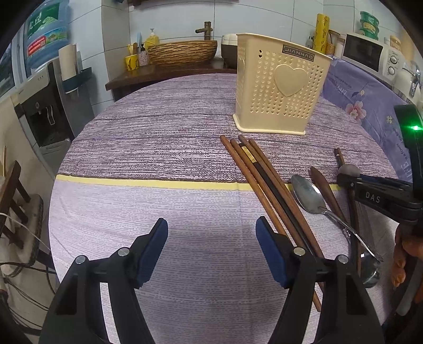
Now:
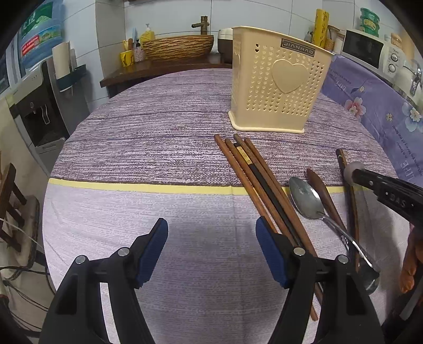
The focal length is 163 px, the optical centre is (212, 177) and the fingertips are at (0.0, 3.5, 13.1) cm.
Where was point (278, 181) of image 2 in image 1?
[281, 178]
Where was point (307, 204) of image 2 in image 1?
[310, 200]
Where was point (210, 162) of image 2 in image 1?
[217, 160]
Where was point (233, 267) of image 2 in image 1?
[239, 257]
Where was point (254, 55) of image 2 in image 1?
[258, 61]
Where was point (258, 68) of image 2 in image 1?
[261, 72]
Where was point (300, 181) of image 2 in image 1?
[302, 178]
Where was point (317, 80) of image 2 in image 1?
[317, 83]
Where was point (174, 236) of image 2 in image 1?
[183, 227]
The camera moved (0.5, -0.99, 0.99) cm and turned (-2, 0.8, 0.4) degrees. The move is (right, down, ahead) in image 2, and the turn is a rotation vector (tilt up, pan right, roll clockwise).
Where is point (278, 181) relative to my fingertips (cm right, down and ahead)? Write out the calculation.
Match in image 1: (281, 178)
Lens distortion: small
Corrected for the turn = (281, 178) rotated by (2, -0.8, -0.4) degrees = (278, 172)
Disparity in y = 172 - 181 = -9 px, too small to triangulate
Depth ~ 17.6 cm
Right of the camera ~ 7.7 cm
Down from the camera ~ 0.4 cm
From the fingertips = (right, down, depth) - fingertips = (7.7, 0.4, 17.6) - (0.0, 3.5, 13.1) = (7.7, -3.1, 4.5) cm
Between the fingers? no
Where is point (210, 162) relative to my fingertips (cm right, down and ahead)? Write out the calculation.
Match in image 1: (217, 160)
Lens distortion: small
Corrected for the turn = (217, 160) rotated by (2, -0.8, -0.4) degrees = (215, 154)
Disparity in y = 154 - 162 = -8 px, too small to triangulate
Depth ~ 19.2 cm
Right of the camera = (x - centre x) * depth / focal length = (210 - 212) * 19.2 / 163 = -0.2 cm
Down from the camera = (y - centre y) * depth / focal length = (162 - 177) * 19.2 / 163 = -1.8 cm
From the fingertips = (right, down, depth) - fingertips = (-0.2, -1.8, 19.2) - (0.0, 3.5, 13.1) = (-0.2, -5.3, 6.1) cm
Between the fingers? no
